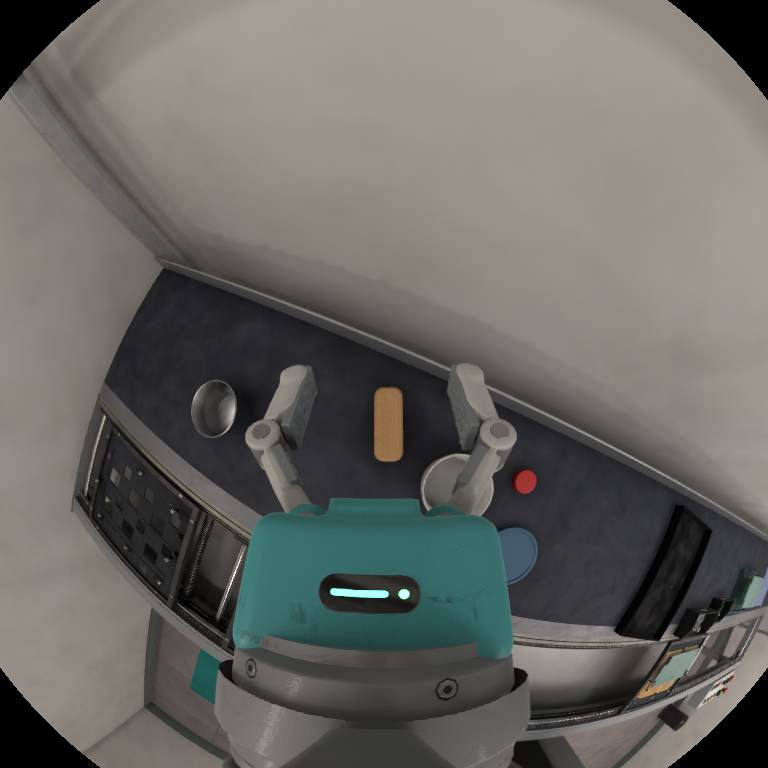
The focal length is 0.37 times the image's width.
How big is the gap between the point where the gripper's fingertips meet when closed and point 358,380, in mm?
289

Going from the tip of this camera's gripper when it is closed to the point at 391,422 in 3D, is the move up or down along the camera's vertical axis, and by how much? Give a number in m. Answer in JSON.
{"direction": "down", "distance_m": 0.048}

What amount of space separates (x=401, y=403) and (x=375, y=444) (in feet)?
0.20

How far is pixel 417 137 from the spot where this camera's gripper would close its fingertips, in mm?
208

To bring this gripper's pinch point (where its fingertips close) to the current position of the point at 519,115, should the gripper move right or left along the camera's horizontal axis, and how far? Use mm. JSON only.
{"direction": "right", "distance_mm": 92}

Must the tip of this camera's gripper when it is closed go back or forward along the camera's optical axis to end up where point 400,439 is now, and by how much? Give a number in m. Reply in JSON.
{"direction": "forward", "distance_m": 0.232}

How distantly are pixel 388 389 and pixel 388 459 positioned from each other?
0.291 ft

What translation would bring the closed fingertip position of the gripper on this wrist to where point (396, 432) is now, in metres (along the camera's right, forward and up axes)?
(0.017, 0.234, -0.060)

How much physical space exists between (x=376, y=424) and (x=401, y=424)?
0.103 ft

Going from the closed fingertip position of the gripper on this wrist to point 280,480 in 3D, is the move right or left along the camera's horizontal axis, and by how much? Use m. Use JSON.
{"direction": "left", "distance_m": 0.029}

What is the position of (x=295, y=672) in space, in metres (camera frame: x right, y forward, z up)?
(-0.013, 0.026, -0.043)

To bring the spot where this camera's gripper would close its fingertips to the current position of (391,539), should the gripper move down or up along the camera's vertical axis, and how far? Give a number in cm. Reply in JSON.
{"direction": "down", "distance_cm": 3.1}

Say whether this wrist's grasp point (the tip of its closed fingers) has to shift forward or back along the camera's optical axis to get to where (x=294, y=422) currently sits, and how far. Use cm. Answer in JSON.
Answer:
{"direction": "back", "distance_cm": 2.3}

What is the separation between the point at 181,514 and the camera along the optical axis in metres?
0.37

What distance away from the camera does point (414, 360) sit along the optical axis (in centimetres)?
38.4

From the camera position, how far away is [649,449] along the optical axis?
47.2 cm

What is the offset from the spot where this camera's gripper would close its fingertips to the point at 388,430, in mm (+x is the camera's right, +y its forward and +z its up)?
(7, 235, -57)

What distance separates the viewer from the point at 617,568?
0.31m

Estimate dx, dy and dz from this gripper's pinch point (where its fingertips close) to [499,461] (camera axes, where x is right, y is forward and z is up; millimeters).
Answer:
(40, -30, -26)

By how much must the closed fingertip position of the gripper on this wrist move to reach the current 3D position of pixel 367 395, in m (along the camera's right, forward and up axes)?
(-0.022, 0.281, -0.016)
